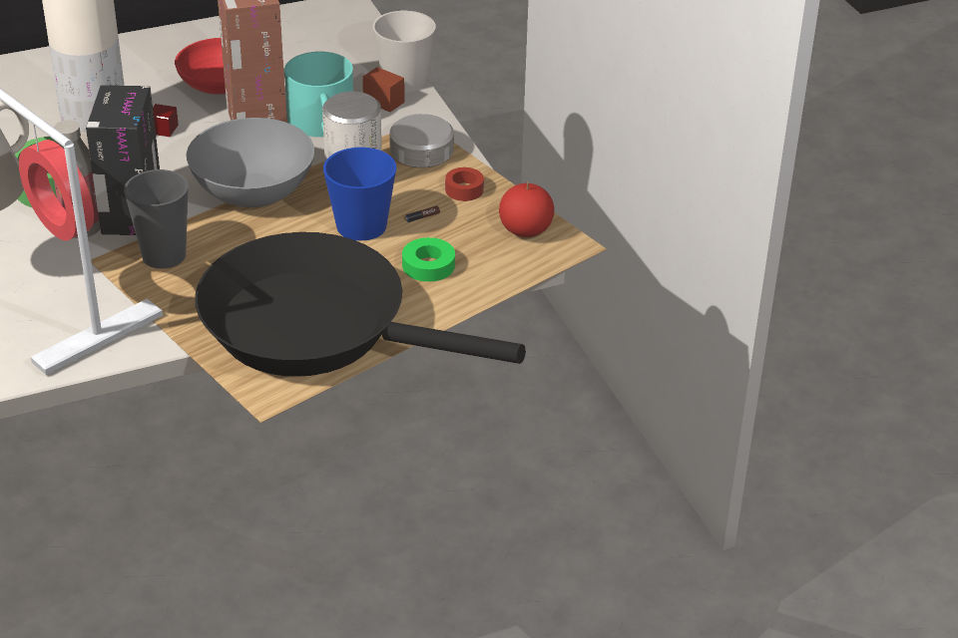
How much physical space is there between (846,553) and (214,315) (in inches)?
42.84

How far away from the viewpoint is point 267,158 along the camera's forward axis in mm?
2334

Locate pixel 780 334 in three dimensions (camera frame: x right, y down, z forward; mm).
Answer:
(516, 26, 3045)

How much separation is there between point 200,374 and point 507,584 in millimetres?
679

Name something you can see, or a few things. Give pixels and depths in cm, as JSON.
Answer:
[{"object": "pan", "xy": [315, 306], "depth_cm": 211.3}, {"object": "battery", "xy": [422, 213], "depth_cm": 225.4}]

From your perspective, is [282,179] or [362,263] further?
[282,179]

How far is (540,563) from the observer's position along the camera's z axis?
2.622 meters

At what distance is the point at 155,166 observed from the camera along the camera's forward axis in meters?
2.242

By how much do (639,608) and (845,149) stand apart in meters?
1.295

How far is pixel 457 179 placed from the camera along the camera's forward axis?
2.317 metres

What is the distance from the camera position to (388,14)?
248.9cm

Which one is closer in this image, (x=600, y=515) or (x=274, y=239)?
(x=274, y=239)

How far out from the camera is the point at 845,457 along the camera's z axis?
281.1 centimetres

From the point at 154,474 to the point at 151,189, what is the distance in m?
0.718

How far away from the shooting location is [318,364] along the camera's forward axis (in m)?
1.994

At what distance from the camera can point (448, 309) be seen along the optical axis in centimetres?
211.9

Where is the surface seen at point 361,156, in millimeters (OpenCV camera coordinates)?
(-147, -204, 2228)

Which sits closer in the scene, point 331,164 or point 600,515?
point 331,164
